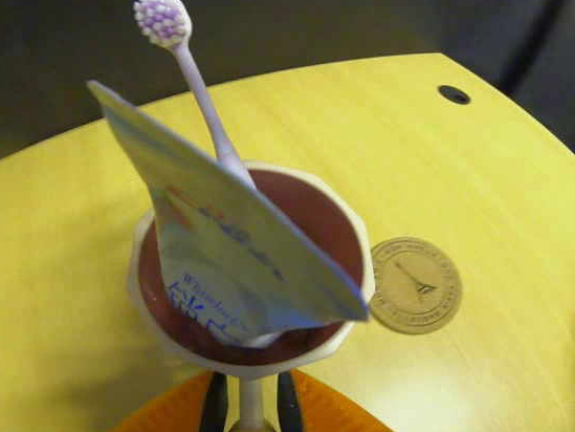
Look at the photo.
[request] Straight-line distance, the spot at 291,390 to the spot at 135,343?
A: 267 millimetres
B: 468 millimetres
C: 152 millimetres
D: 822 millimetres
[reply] C
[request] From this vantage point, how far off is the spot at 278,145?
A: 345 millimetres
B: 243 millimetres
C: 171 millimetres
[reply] A
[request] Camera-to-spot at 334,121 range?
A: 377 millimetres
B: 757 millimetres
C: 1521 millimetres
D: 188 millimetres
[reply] A
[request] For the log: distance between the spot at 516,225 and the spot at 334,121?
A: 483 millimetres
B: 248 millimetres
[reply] B
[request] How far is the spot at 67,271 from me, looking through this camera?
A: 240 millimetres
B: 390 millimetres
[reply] A
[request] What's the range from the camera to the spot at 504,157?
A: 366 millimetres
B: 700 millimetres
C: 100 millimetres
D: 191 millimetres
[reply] A
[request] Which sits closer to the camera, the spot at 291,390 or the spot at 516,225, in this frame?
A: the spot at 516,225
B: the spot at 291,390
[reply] B
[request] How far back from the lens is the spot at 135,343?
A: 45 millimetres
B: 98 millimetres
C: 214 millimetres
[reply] C
